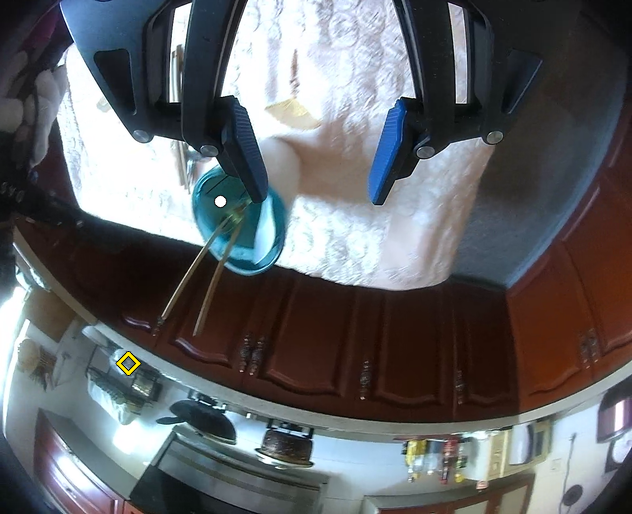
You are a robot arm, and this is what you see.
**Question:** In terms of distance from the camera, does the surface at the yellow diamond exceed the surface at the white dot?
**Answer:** yes

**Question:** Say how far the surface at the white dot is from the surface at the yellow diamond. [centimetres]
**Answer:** It's about 117.3 cm.

